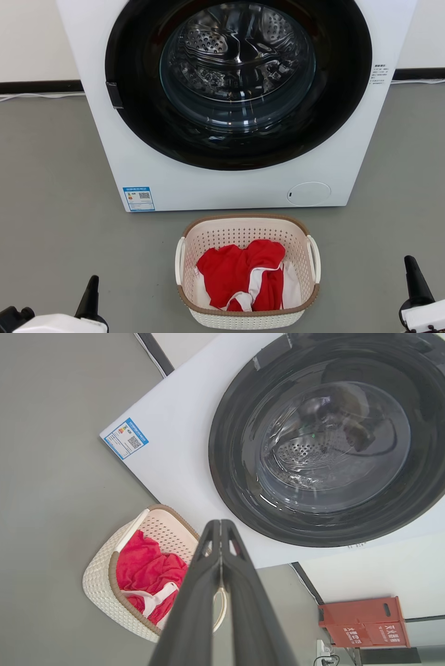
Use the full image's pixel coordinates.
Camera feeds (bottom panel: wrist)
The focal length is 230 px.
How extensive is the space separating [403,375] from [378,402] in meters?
0.056

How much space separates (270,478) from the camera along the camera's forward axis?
1.751ft

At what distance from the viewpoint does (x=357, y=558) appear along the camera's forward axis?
1.328 m

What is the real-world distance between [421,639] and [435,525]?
185.2 cm

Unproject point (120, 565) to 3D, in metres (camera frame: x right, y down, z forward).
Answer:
(-0.224, 0.146, 0.499)

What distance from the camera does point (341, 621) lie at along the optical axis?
153.3cm

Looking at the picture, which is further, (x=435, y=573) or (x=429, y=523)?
(x=435, y=573)

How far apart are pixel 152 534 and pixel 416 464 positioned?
591mm

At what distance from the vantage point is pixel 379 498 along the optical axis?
485mm

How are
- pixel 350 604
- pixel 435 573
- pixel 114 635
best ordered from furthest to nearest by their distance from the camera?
pixel 350 604 > pixel 435 573 > pixel 114 635

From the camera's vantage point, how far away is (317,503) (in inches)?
21.65

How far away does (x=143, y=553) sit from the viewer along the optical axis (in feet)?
1.824

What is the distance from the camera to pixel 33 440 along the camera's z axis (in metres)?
0.461

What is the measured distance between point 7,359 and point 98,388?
213mm

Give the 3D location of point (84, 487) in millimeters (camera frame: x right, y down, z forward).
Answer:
(-322, -29, 521)

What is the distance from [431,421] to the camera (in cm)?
36.0

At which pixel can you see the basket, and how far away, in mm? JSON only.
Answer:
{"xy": [99, 583], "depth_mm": 392}

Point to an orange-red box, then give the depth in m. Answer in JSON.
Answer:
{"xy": [363, 622], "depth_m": 1.463}

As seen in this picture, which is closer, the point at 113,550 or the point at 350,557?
the point at 113,550
